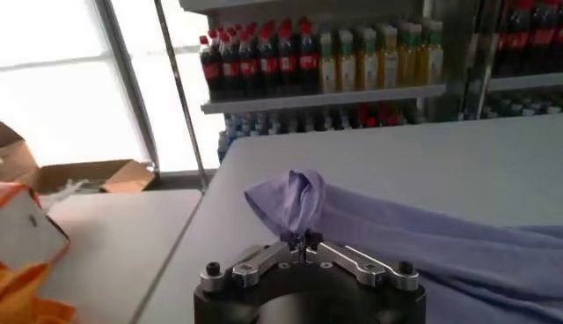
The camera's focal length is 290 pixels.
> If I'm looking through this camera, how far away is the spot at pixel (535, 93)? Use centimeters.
117.5 cm.
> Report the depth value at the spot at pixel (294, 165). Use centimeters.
47.0 cm.
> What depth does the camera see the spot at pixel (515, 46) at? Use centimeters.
93.3 cm.
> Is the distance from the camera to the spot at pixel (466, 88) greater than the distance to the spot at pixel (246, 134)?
No.
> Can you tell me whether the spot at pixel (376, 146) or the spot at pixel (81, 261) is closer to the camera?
The spot at pixel (81, 261).
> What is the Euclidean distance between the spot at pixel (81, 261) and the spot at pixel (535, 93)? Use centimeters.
157.4 cm.
